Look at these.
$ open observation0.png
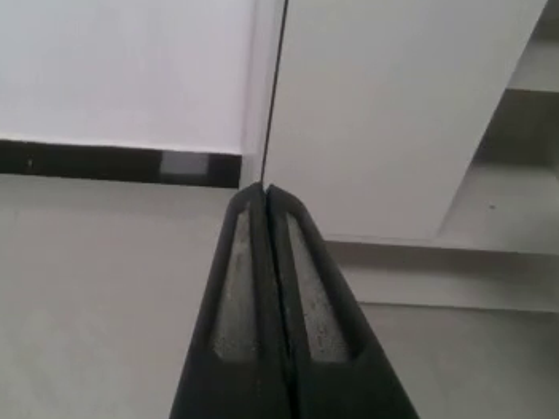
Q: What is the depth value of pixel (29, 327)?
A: Approx. 57.7 centimetres
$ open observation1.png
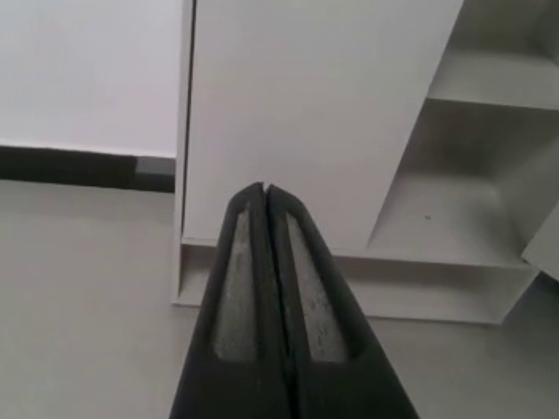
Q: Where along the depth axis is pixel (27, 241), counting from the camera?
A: Approx. 65.9 centimetres
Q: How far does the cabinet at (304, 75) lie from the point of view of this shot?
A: Approx. 44.4 centimetres
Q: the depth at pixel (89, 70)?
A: Approx. 65.0 centimetres
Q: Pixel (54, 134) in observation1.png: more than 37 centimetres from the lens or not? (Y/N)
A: Y
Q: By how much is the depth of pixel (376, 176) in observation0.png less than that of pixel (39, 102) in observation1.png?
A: 12.7 centimetres
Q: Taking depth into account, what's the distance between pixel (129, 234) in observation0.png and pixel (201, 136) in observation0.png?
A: Approx. 17.6 centimetres
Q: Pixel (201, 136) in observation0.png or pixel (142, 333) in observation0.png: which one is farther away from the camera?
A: Pixel (201, 136) in observation0.png
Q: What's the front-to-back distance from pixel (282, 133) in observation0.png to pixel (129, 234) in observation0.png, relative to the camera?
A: Approx. 20.8 centimetres
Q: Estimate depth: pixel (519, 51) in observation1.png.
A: Approx. 62.3 centimetres
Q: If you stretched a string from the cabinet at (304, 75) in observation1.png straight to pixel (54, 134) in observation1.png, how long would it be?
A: Approx. 42.2 centimetres
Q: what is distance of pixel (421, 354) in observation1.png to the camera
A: Approx. 66.8 centimetres
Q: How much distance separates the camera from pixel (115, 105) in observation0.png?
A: Approx. 70.5 centimetres
